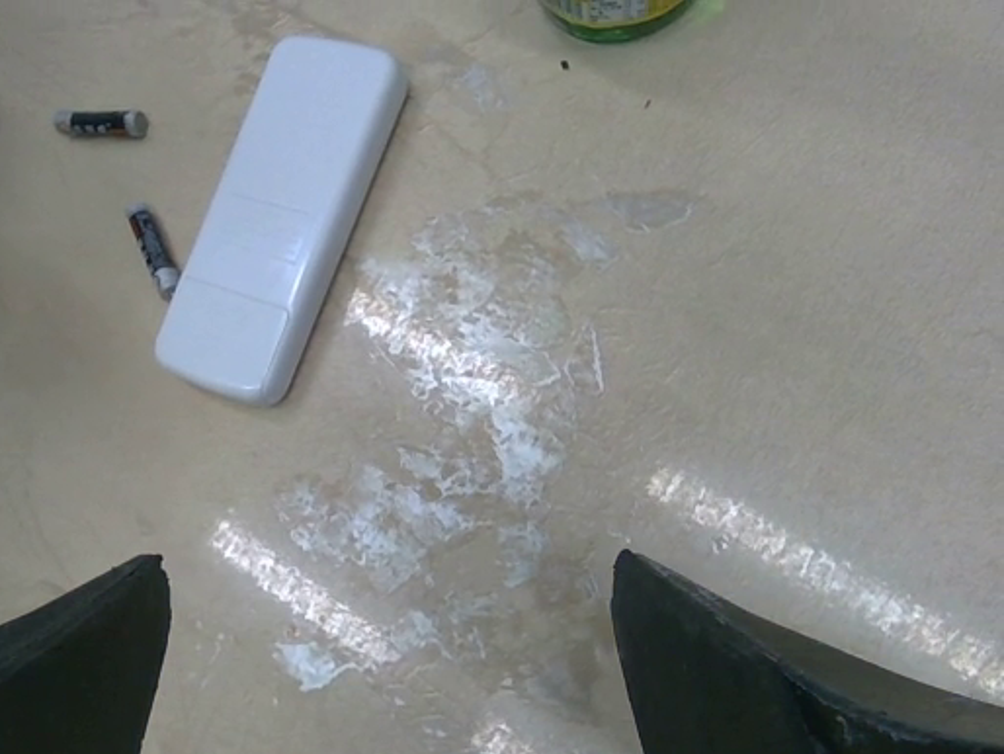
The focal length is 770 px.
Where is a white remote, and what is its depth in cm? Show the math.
Location: (286, 204)
Opposite edges: (211, 389), (352, 44)
Size in the image = √((352 - 211)² + (389 - 44)²) = 373 px
Actual size ≈ 13.2 cm
Distance from the camera = focal length · actual size / size in the image = 770 · 13.2 / 373 = 27.2 cm
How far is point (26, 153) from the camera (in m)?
0.339
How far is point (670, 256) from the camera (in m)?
0.242
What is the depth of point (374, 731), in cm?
25.4
